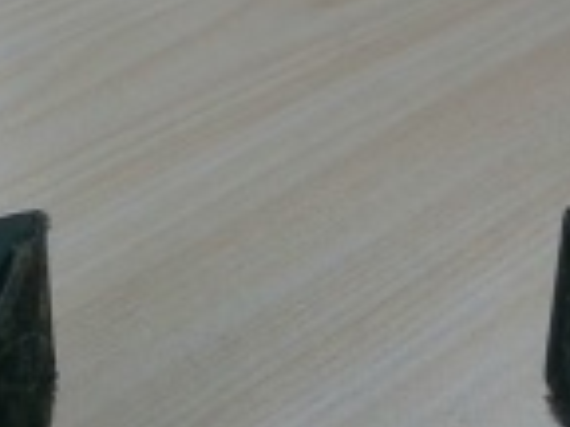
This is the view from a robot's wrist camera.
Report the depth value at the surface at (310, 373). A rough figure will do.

Roughly 17 cm

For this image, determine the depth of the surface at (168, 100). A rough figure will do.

Roughly 22 cm

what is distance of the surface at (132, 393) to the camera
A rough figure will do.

Roughly 16 cm

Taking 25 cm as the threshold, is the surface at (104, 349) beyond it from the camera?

No

